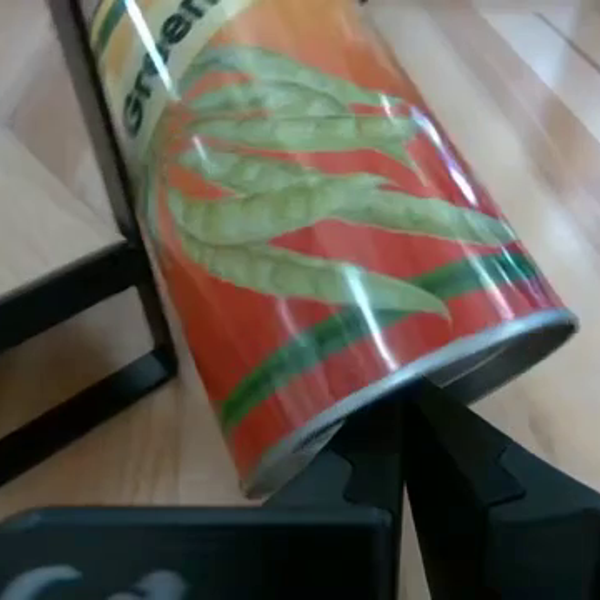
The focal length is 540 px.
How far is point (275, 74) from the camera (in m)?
0.091
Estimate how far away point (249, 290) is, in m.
0.084
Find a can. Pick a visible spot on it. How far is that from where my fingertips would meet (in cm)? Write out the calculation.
Where the fingertips would meet: at (397, 400), depth ≈ 11.0 cm
Can: at (354, 280), depth ≈ 8.1 cm
Ahead = object depth − fingertip depth = 8.1 − 11.0 = -2.9 cm
Right of the fingertips ≈ -0.9 cm
Down from the fingertips ≈ -2.3 cm
Distance = √(ahead² + right² + down²) = √((-2.9)² + (-0.9)² + (-2.3)²) = 3.8 cm
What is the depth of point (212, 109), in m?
0.091
